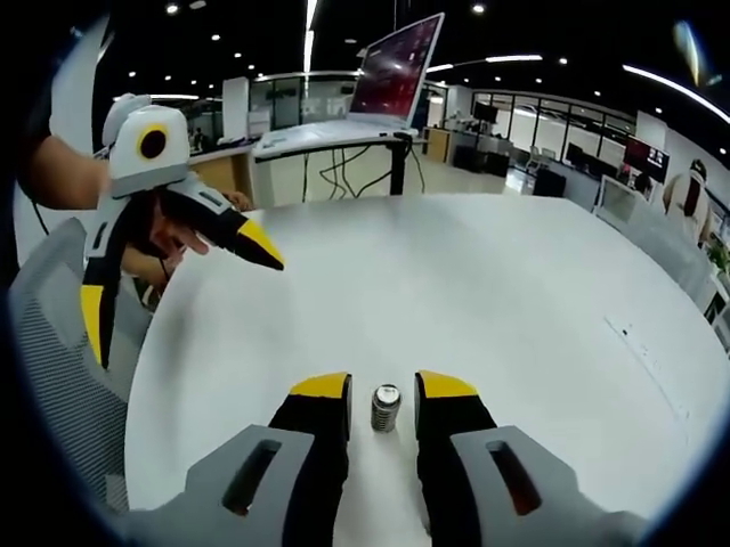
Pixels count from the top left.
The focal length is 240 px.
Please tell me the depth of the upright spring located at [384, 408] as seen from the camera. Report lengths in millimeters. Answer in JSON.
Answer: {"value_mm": 115}
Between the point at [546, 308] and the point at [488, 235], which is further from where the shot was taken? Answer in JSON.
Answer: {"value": "point at [488, 235]"}
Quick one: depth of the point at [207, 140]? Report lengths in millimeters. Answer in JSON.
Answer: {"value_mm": 4044}
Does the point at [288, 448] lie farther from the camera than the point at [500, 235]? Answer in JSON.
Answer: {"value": false}
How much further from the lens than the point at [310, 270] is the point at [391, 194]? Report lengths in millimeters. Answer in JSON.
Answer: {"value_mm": 326}
